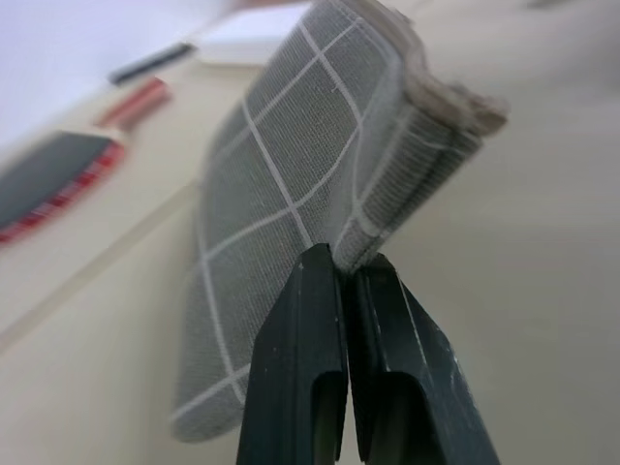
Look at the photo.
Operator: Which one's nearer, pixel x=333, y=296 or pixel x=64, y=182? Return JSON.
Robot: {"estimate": "pixel x=333, y=296"}
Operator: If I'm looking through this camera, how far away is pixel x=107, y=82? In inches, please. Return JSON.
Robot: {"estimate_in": 21.2}
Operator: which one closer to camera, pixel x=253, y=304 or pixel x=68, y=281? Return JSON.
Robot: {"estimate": "pixel x=253, y=304"}
